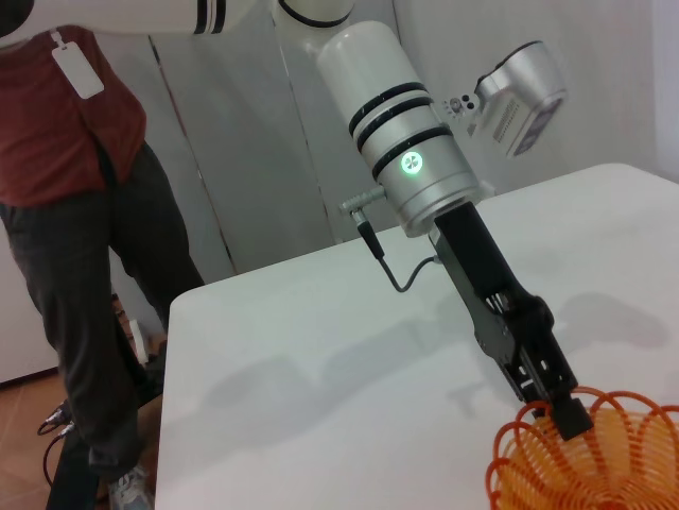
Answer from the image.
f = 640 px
<question>If you measured from the camera, would pixel 590,31 or the red shirt at pixel 74,158 be closer?</question>
<answer>pixel 590,31</answer>
<question>is pixel 74,172 more distant from the lens than pixel 185,201</question>
<answer>No.</answer>
<question>Work out how far pixel 442,171 is from the camera's viewpoint. [centimeters] Just the number.</question>
<answer>40.2</answer>
<question>Which is more close to camera, pixel 71,245 or pixel 655,54?</question>
<answer>pixel 655,54</answer>
